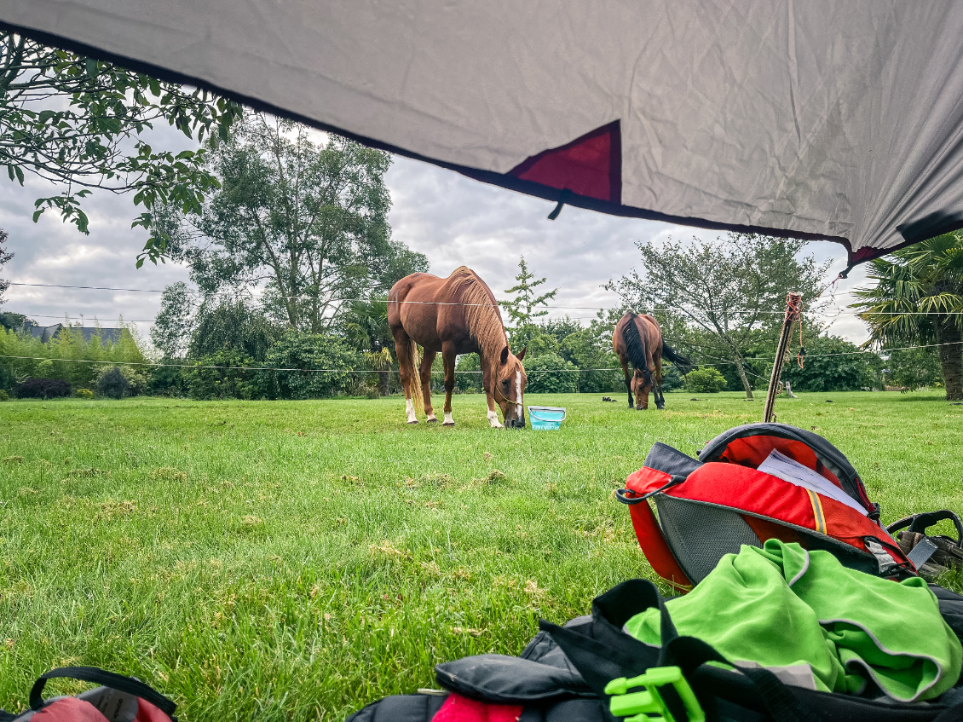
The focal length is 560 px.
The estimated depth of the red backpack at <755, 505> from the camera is 106.9 cm.
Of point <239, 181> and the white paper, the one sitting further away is point <239, 181>.
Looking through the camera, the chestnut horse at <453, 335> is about 444.1 cm away.
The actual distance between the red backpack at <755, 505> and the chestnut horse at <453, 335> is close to 348.3 cm.
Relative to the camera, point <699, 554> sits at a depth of 110.3 cm.
